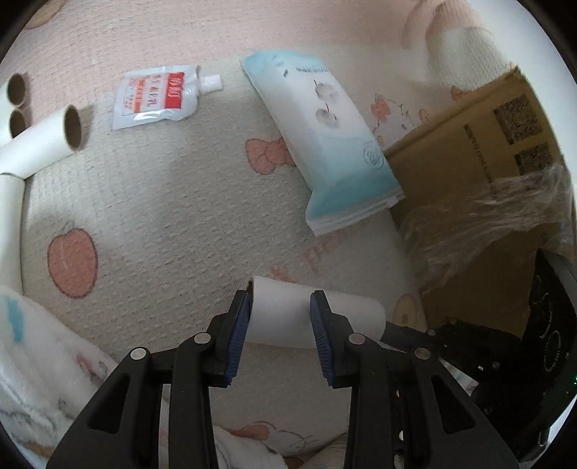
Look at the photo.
### Is pixel (220, 303) nearer to the point the photo was taken from than pixel (340, 356)? True or false?
false

### Give the depth of pixel (261, 131) relative to the camera. Measure in cm.
Estimated at 17.2 centimeters.

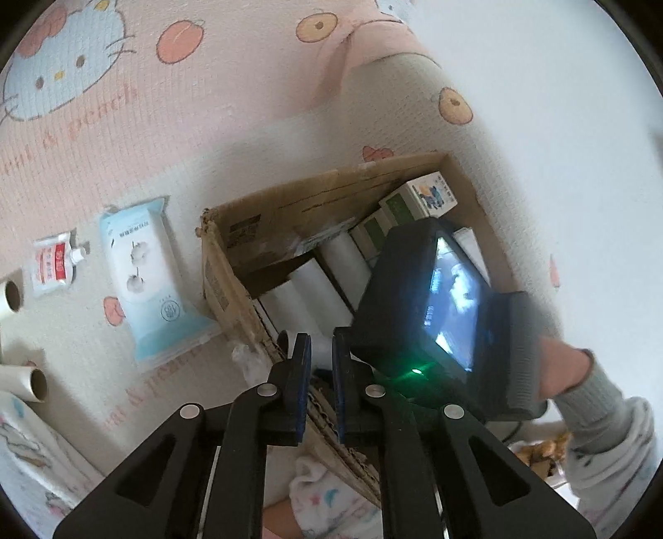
### Is pixel (264, 414) nearer to the point the photo was taken from than pixel (386, 131)? True or false?
true

### Give the depth of pixel (494, 257) relative to the camera. Measure in cm.
Estimated at 26.7 centimeters.

